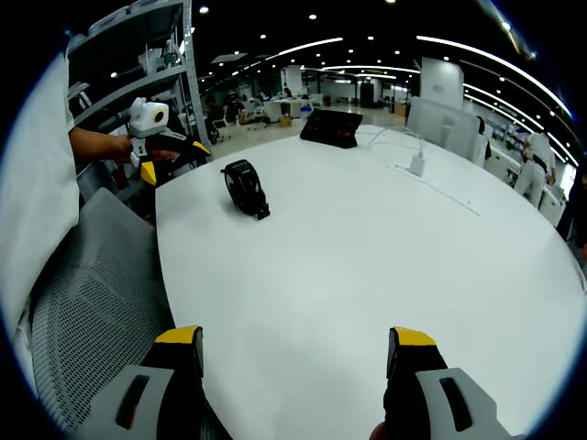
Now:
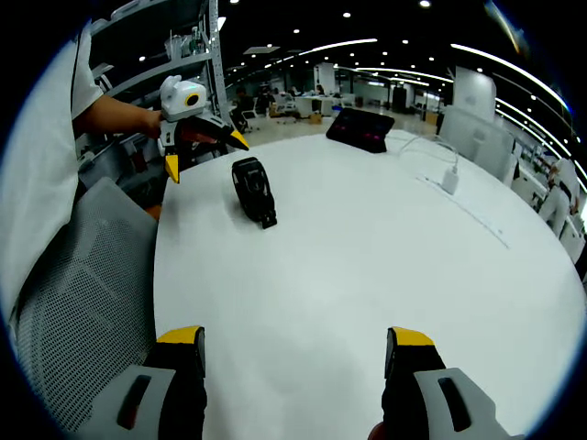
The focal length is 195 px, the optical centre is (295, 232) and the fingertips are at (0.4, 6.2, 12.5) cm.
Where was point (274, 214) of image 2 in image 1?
[267, 206]
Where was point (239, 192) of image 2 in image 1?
[233, 191]
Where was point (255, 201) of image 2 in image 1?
[248, 197]
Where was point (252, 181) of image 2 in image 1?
[246, 180]
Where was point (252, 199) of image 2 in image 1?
[246, 196]
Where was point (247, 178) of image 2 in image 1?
[241, 177]
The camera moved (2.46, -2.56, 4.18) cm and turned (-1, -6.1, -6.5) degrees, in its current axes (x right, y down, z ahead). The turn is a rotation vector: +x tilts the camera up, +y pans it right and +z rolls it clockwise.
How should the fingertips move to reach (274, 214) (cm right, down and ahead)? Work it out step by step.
Same point in image 1: (267, 206)
Lens distortion: small
With the camera's turn undone = (267, 206) rotated by (1, 6.1, 6.5) degrees = (291, 201)
Parallax in x = 291 − 274 = 17 px
Pixels from centre = 291 − 295 = -4 px
Depth = (focal length × move right − pixels from centre × move ahead) ÷ parallax = (195 × 2.46 − (-4) × 4.18) ÷ 17 = (479.7 − (-16.72)) ÷ 17 = 496.42 ÷ 17 = 29.2 cm
Right of the camera = (x − centre x) × depth ÷ focal length = (274 − 295) × 29.2 ÷ 195 = -3.1 cm
Down from the camera = (y − centre y) × depth ÷ focal length = (214 − 232) × 29.2 ÷ 195 = -2.7 cm
From the fingertips = (right, down, depth) − fingertips = (-3.1, -2.7, 29.2) − (0.4, 6.2, 12.5) = (-3.5, -8.9, 16.7) cm
If I closed now, would that point be between the fingertips? no
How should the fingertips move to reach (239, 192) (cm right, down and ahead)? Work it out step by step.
Same point in image 1: (233, 191)
Lens distortion: small
With the camera's turn undone = (233, 191) rotated by (1, 6.1, 6.5) degrees = (260, 183)
Parallax in x = 260 − 239 = 21 px
Pixels from centre = 260 − 295 = -35 px
Depth = (focal length × move right − pixels from centre × move ahead) ÷ parallax = (195 × 2.46 − (-35) × 4.18) ÷ 21 = (479.7 − (-146.3)) ÷ 21 = 626 ÷ 21 = 29.8 cm
Right of the camera ≈ -8.9 cm
Down from the camera ≈ -6.4 cm
From the fingertips = (right, down, depth) − fingertips = (-8.9, -6.4, 29.8) − (0.4, 6.2, 12.5) = (-9.3, -12.6, 17.3) cm
If I closed now, would that point be between the fingertips? no
